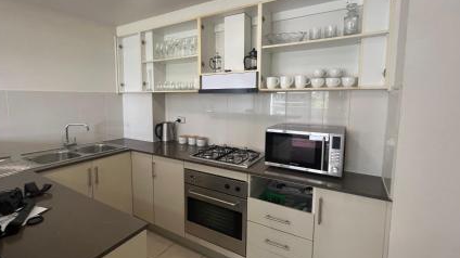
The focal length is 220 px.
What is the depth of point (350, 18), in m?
1.588
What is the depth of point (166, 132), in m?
2.729
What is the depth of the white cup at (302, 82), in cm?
169.9
